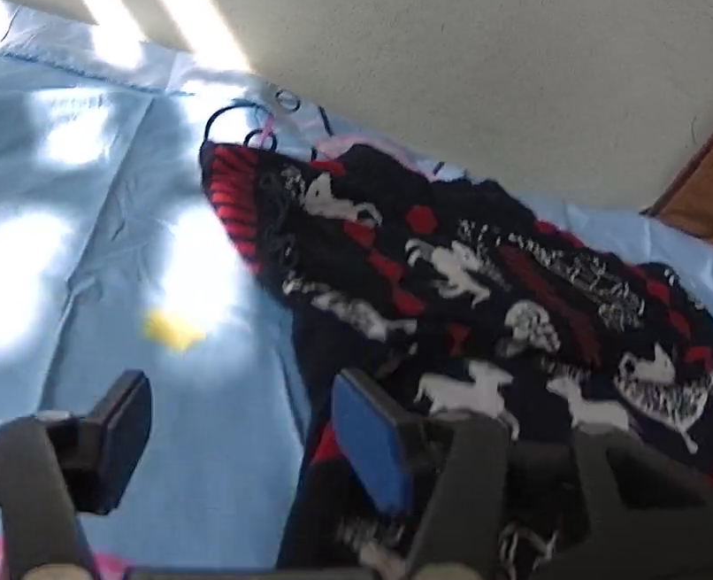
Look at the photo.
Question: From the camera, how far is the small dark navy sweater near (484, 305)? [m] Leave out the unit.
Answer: 0.353

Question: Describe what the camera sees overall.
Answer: A dark knitted garment with white animal figures and red accents is spread out on a light blue sheet. A plain pale wall is behind it, with patches of bright sunlight on the wall and sheet. Dark gripper fingers show along the bottom edge, and something brown is at the right edge.

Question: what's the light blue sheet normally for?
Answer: Covering a bed or mattress

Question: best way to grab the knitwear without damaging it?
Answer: Pinch a fold gently, avoid snagging the yarn

